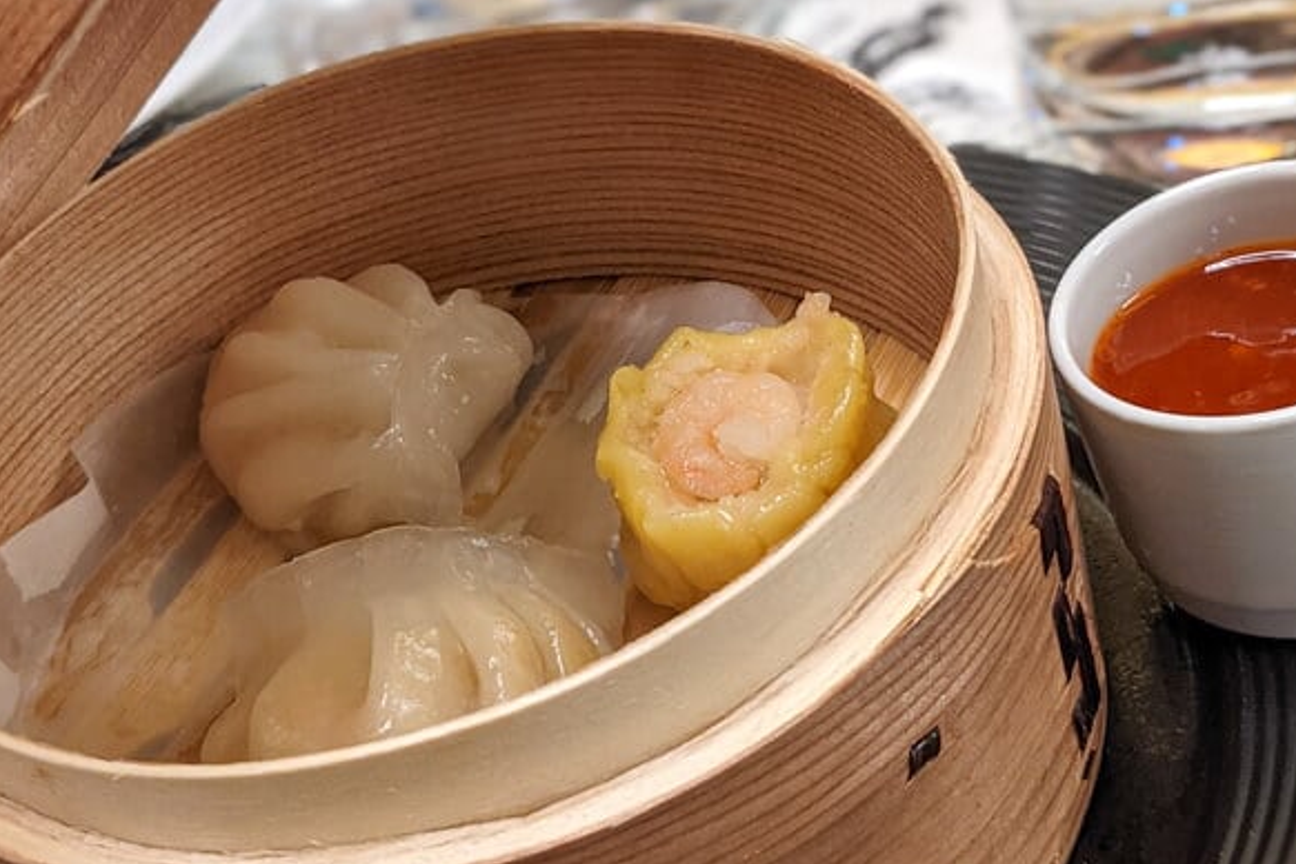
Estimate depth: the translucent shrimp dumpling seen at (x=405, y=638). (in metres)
Close to 0.409 m.

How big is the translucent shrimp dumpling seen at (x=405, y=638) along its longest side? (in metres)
Best guess, 0.054 m.

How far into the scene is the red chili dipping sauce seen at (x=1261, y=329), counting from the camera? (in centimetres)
It's about 41.7 cm away.

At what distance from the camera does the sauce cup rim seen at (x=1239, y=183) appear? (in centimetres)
About 43.0 cm from the camera.

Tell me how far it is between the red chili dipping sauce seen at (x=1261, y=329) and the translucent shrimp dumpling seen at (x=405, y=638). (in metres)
The distance is about 0.125 m.

